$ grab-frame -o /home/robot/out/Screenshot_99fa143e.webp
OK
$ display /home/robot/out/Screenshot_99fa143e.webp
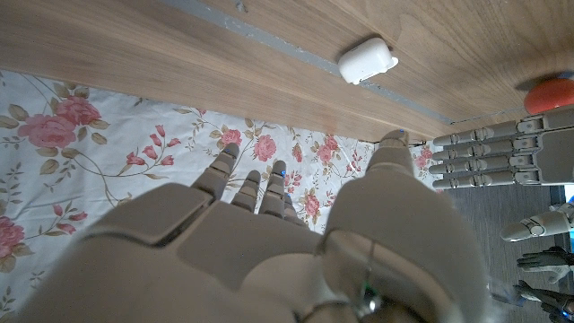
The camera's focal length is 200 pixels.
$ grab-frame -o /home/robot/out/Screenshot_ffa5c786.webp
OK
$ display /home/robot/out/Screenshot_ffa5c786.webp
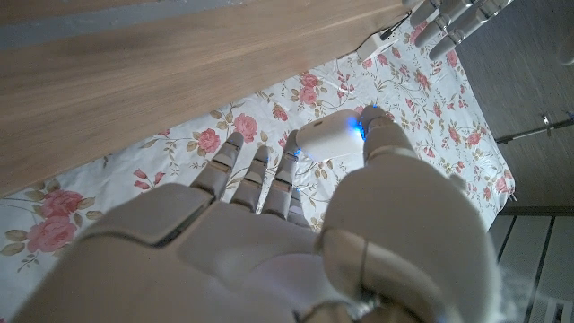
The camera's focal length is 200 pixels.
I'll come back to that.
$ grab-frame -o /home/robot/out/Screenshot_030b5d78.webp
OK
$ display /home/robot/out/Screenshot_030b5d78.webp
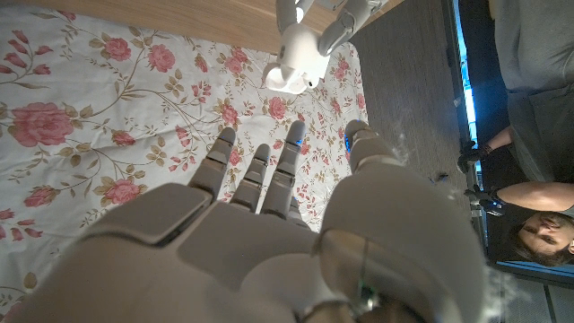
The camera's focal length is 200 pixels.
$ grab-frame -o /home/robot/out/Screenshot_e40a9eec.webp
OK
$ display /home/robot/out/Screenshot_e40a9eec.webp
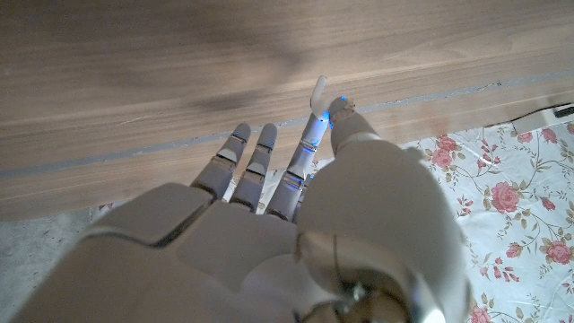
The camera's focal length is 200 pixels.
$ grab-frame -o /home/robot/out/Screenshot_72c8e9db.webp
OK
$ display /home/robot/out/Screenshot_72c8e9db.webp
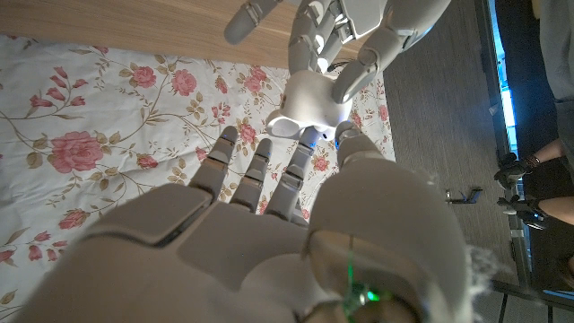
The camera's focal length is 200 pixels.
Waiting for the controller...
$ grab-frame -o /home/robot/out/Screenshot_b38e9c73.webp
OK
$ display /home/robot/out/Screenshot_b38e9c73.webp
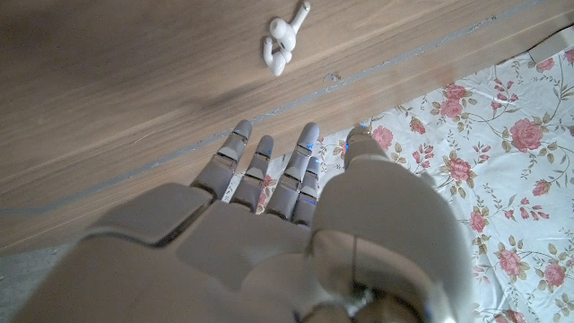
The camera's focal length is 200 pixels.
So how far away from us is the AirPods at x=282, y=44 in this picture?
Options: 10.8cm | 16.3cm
16.3cm

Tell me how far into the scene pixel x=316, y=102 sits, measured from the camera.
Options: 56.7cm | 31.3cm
31.3cm

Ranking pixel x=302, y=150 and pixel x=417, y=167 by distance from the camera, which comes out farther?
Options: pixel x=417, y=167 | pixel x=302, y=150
pixel x=417, y=167

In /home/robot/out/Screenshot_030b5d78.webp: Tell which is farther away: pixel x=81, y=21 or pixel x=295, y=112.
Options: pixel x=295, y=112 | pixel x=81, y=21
pixel x=295, y=112

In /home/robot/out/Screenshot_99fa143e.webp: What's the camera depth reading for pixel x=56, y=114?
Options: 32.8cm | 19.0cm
32.8cm

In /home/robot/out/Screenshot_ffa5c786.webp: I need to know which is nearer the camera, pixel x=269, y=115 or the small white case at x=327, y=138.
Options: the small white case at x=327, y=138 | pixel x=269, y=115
the small white case at x=327, y=138

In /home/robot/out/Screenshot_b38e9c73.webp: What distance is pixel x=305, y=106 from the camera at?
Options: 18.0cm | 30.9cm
30.9cm

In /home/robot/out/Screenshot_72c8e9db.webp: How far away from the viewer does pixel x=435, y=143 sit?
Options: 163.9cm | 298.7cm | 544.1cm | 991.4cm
163.9cm

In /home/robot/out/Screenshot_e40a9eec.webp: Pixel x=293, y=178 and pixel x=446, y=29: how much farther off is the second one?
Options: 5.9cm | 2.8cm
2.8cm

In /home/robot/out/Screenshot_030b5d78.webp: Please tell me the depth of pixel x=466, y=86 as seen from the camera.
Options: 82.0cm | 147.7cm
147.7cm

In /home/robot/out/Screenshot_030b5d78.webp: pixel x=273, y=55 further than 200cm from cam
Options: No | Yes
No

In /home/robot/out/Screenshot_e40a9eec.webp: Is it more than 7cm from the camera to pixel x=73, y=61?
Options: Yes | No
Yes

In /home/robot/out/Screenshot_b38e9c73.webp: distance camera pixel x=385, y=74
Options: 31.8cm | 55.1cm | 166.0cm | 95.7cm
31.8cm

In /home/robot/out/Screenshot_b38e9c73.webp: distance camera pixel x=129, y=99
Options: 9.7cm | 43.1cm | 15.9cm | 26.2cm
15.9cm

